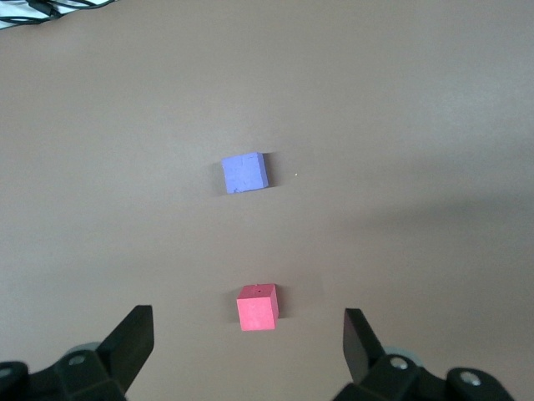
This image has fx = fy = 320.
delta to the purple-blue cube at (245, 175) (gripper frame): 2.9 centimetres left, 7.7 centimetres up and 37.0 centimetres forward.
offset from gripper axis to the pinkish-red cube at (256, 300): 1.3 centimetres left and 13.6 centimetres down.
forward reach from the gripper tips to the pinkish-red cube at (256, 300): 38.0 centimetres.
